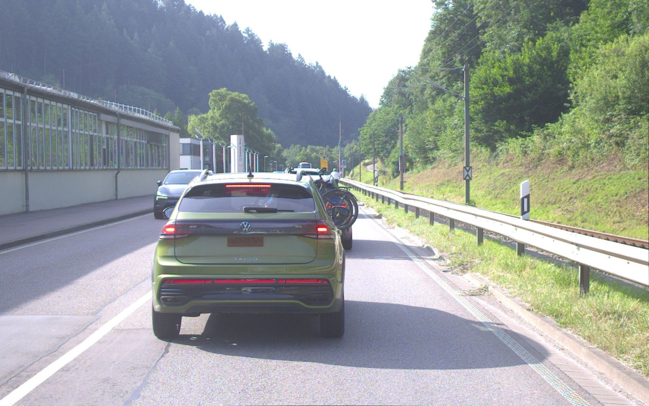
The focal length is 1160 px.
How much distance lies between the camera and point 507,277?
49.9ft

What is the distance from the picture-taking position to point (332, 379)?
8481 millimetres

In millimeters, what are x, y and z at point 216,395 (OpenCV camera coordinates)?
(-721, 1326, 7860)

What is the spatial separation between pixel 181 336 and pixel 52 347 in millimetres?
1142

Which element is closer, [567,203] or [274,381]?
[274,381]

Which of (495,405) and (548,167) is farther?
(548,167)

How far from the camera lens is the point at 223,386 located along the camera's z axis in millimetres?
8552

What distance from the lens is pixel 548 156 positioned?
238 ft

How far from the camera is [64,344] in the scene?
399 inches

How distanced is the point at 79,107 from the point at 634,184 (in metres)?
21.5

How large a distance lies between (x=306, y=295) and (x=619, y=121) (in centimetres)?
4870

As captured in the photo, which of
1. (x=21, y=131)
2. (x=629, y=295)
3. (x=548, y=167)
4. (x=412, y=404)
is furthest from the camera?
(x=548, y=167)

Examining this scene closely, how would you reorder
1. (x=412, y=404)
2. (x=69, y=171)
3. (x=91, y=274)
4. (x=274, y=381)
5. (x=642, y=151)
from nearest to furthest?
(x=412, y=404), (x=274, y=381), (x=91, y=274), (x=69, y=171), (x=642, y=151)

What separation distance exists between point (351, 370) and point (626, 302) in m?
3.59

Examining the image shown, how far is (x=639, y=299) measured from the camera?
11914mm

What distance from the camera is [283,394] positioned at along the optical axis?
797 cm

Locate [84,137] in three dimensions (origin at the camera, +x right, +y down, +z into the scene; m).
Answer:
(-9.24, -2.36, 45.04)

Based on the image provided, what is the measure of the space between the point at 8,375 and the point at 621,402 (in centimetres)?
441

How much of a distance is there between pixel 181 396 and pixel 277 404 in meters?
0.70

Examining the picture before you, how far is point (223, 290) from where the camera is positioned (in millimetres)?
9316

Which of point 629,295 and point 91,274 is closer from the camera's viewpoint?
point 629,295

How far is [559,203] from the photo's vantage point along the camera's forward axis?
52.8 meters

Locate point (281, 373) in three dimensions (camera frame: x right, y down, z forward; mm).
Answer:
(-315, 1342, 8991)
